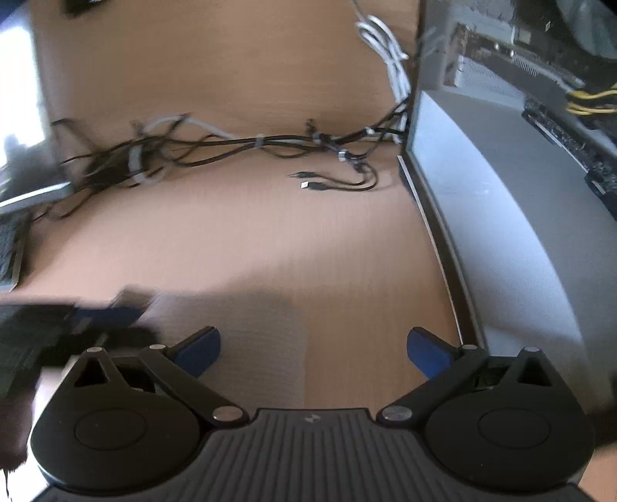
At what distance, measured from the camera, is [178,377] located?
7.0 cm

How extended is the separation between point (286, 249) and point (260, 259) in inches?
1.06

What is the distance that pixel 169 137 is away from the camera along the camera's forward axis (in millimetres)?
342

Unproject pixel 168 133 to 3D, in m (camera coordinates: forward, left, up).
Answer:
(0.310, 0.184, 0.171)

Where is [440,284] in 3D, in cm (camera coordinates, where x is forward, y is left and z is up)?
(24.7, -11.8, -1.7)

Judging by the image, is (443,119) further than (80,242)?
No

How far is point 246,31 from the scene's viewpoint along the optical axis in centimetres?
25.8

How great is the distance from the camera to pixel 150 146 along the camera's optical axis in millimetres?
330

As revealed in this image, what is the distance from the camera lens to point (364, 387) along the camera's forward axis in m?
0.196

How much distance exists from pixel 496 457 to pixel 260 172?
1.204ft

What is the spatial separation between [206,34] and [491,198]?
363 mm

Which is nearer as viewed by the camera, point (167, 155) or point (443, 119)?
point (443, 119)

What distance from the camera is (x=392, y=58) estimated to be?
265 mm

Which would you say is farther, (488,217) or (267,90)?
(267,90)

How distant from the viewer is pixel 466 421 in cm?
5.0

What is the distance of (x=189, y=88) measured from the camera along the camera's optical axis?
31.7 cm

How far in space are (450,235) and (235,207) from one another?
0.749ft
